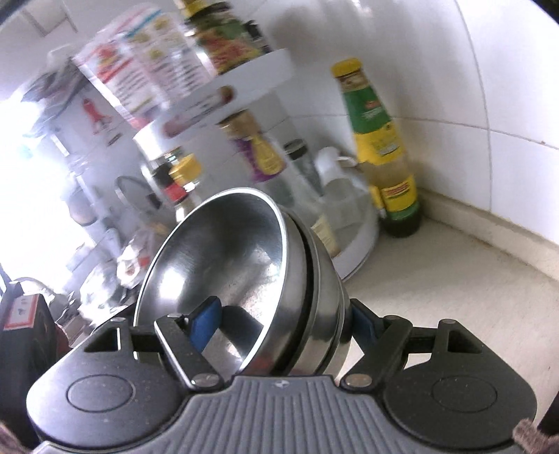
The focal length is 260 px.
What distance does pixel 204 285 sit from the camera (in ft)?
0.536

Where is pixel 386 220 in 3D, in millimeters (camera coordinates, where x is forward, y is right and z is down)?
(360, 156, -32)

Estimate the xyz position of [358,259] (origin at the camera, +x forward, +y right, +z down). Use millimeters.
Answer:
(359, 112, 24)

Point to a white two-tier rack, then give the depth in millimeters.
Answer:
[360, 238], 348 millimeters

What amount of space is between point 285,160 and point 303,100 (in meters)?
0.256

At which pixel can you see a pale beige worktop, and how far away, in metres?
[437, 279], 0.290 metres

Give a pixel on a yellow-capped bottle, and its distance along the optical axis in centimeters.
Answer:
(381, 150), 28.1 centimeters

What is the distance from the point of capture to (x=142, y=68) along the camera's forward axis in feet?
0.622

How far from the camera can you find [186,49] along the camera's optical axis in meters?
0.186

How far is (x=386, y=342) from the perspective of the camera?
7.3cm

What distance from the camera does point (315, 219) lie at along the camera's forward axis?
308 millimetres

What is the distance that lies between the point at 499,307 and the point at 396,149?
23.0cm

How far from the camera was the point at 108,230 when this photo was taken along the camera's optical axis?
1.965ft

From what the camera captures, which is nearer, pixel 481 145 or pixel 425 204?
pixel 481 145

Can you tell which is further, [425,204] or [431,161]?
[425,204]

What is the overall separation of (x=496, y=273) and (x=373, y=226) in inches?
7.75

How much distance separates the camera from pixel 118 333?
7.0 centimetres

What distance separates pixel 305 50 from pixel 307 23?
0.052 m

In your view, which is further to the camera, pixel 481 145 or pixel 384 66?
pixel 384 66

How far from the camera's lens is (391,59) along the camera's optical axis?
236 mm
